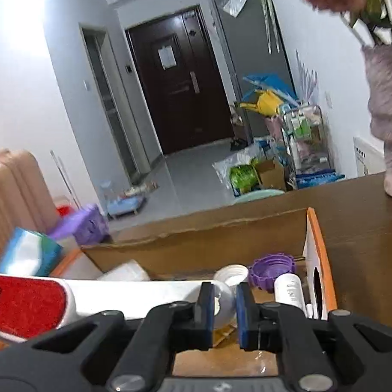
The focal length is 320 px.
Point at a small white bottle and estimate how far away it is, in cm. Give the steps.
Location: (289, 289)
Edges: (274, 297), (303, 292)
Span in the image = √((303 − 274)² + (297 − 292)²) = 29 px
Real span ≈ 2.9 cm
Distance from the camera = focal length × real span / span in the image = 320 × 2.9 / 29 = 32.0 cm
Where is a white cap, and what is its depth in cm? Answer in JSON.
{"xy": [231, 274], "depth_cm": 37.0}
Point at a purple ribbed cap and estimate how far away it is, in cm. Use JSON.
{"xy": [272, 270], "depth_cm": 35.0}
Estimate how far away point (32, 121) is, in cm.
246.0
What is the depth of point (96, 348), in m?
0.068
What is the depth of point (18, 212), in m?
0.507
